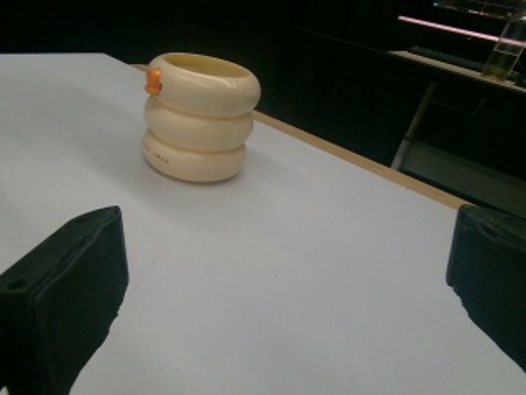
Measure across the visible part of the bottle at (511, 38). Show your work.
Actual size: about 7.5 cm
Opposite edges: (501, 32), (524, 45)
Size in pixels = sqrt((524 - 501)^2 + (45 - 32)^2) = 26 px
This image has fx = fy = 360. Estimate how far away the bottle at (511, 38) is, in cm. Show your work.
Distance = focal length * actual size / size in pixels = 360 * 7.5 / 26 = 103.8 cm
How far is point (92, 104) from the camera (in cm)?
44.9
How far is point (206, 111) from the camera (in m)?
0.295
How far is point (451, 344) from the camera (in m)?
0.228
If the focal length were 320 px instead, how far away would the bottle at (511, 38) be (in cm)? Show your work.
Distance = focal length * actual size / size in pixels = 320 * 7.5 / 26 = 92.3 cm
